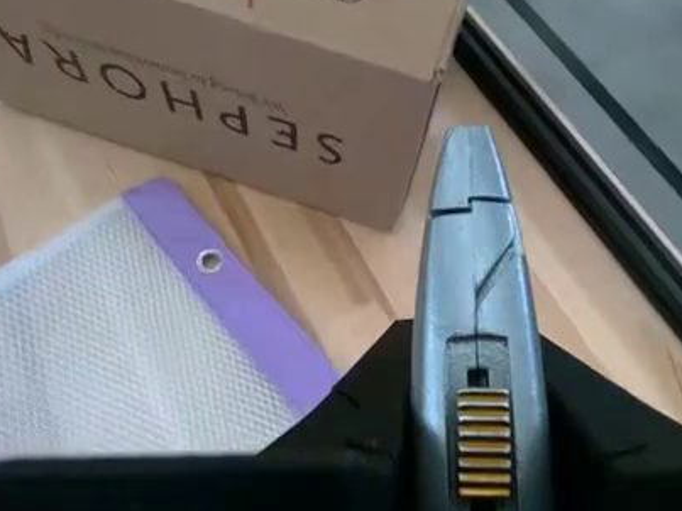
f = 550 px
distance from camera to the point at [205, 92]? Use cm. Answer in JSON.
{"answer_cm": 27.6}
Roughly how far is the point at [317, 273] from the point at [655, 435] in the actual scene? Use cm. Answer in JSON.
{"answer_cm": 25.9}
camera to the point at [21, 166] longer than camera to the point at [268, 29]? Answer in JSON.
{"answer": true}
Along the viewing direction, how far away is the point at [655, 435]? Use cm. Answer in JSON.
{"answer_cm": 5.9}
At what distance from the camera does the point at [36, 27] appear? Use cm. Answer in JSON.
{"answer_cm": 28.1}
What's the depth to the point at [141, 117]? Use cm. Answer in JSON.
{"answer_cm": 31.3}
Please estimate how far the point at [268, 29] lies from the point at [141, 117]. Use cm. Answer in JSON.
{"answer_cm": 11.5}
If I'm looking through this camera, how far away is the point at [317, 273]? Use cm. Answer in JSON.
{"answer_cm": 31.3}
